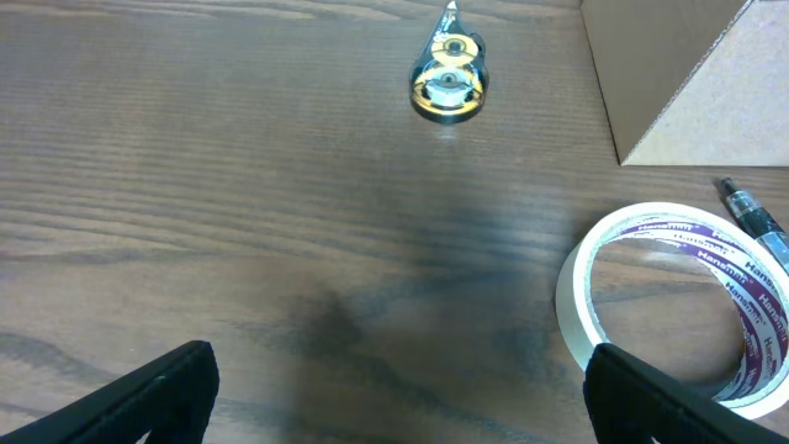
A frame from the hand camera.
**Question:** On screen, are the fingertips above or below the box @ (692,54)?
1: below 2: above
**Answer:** 1

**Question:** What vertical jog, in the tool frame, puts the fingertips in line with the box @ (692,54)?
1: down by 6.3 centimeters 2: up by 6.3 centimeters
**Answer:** 2

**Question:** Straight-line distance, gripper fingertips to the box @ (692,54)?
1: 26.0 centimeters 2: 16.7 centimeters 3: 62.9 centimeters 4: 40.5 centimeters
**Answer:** 2

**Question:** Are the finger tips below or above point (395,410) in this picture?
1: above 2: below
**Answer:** 1

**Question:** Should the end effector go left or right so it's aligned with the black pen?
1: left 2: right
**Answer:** 2

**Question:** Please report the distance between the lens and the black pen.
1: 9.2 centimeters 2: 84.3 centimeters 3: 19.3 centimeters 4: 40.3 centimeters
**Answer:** 3

